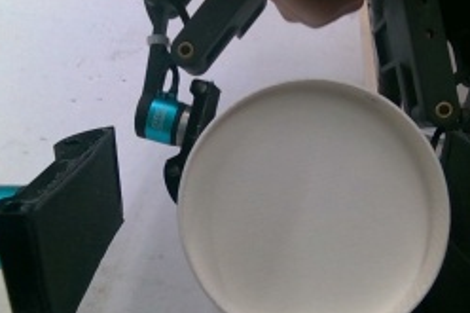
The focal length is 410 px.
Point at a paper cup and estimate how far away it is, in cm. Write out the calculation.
Location: (315, 205)
Opposite edges: (179, 214), (448, 214)
Size in the image = 448 − 179 = 269 px
Physical size ≈ 5.2 cm
Depth = focal length × physical size ÷ size in the image = 410 × 5.2 ÷ 269 = 7.9 cm
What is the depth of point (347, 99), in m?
0.083
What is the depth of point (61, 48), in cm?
35.4
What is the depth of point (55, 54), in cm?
34.8
